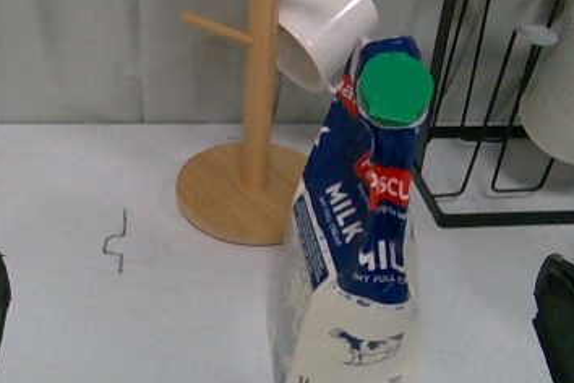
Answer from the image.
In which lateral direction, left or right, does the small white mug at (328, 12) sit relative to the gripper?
Right.
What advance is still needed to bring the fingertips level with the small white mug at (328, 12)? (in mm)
359 millimetres.
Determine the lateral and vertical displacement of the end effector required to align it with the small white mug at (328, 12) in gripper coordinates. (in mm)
82 millimetres to the right / 92 millimetres down.
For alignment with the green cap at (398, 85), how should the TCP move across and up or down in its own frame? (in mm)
72 millimetres to the right / 50 millimetres down.
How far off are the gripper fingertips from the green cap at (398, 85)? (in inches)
7.2 inches.
